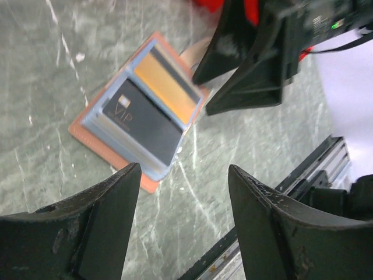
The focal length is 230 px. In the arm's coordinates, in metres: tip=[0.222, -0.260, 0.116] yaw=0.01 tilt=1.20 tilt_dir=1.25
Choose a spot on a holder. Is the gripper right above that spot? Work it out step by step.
Holder: pixel (96, 137)
Going straight down, the gripper lands at: (122, 177)
Gap right in the image: about -0.032 m
Gap up in the image: about 0.035 m
Image right, in the arm's axes = (cos(yaw), sin(yaw)) = (cos(0.01), sin(0.01)) = (1.000, 0.010)
Image up, in the arm's axes = (-sin(yaw), cos(yaw)) = (-0.010, 1.000)
Move = gap right * image right + gap up * image up = -0.032 * (1.000, 0.010) + 0.035 * (-0.010, 1.000) = (-0.032, 0.035) m
New position = tip + move = (0.222, -0.260) + (-0.032, 0.035) = (0.190, -0.225) m
Distance to move = sqrt((-0.032)^2 + 0.035^2) = 0.047 m
Lined up (within 0.02 m)? 0.047 >= 0.02, so no
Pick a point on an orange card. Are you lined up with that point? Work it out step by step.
Orange card: pixel (166, 84)
Going straight down, the gripper lands at: (122, 177)
Gap right in the image: about 0.038 m
Gap up in the image: about 0.106 m
Image right, in the arm's axes = (cos(yaw), sin(yaw)) = (cos(0.01), sin(0.01)) = (1.000, 0.010)
Image up, in the arm's axes = (-sin(yaw), cos(yaw)) = (-0.010, 1.000)
Move = gap right * image right + gap up * image up = 0.038 * (1.000, 0.010) + 0.106 * (-0.010, 1.000) = (0.037, 0.106) m
New position = tip + move = (0.222, -0.260) + (0.037, 0.106) = (0.259, -0.154) m
Distance to move = sqrt(0.037^2 + 0.106^2) = 0.112 m
Lined up (within 0.02 m)? 0.112 >= 0.02, so no
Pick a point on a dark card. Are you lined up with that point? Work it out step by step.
Dark card: pixel (142, 119)
Going straight down, the gripper lands at: (122, 177)
Gap right in the image: about 0.007 m
Gap up in the image: about 0.056 m
Image right, in the arm's axes = (cos(yaw), sin(yaw)) = (cos(0.01), sin(0.01)) = (1.000, 0.010)
Image up, in the arm's axes = (-sin(yaw), cos(yaw)) = (-0.010, 1.000)
Move = gap right * image right + gap up * image up = 0.007 * (1.000, 0.010) + 0.056 * (-0.010, 1.000) = (0.006, 0.056) m
New position = tip + move = (0.222, -0.260) + (0.006, 0.056) = (0.228, -0.204) m
Distance to move = sqrt(0.006^2 + 0.056^2) = 0.056 m
Lined up (within 0.02 m)? 0.056 >= 0.02, so no
